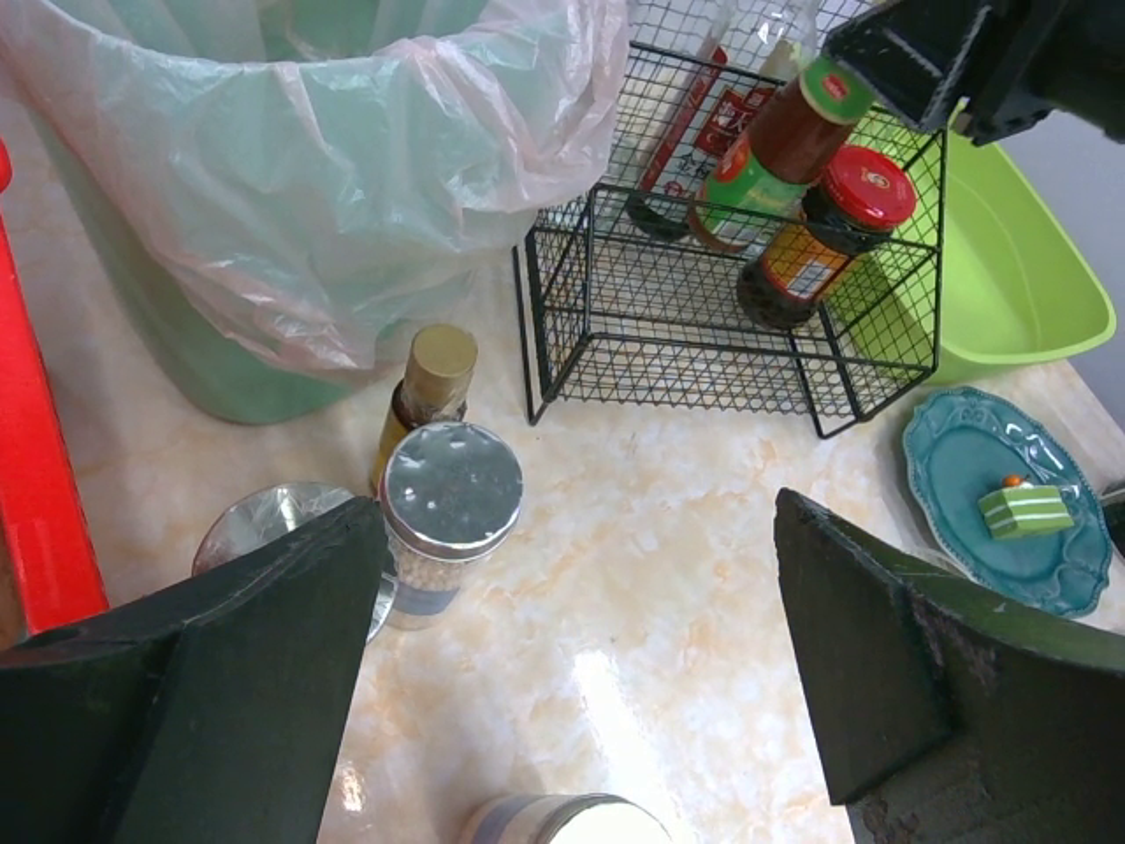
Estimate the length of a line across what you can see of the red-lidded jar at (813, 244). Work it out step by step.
True size: about 14.1 cm
Endpoints: (746, 312), (894, 164)
Size in pixels = sqrt((894 - 746)^2 + (312 - 164)^2) = 209 px
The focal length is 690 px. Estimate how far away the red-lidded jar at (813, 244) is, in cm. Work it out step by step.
Depth = focal length * true size / size in pixels = 690 * 14.1 / 209 = 46.6 cm
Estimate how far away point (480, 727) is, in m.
0.377
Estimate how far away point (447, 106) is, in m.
0.225
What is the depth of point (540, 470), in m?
0.463
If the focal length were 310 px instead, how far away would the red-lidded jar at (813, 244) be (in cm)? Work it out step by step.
Depth = focal length * true size / size in pixels = 310 * 14.1 / 209 = 20.9 cm
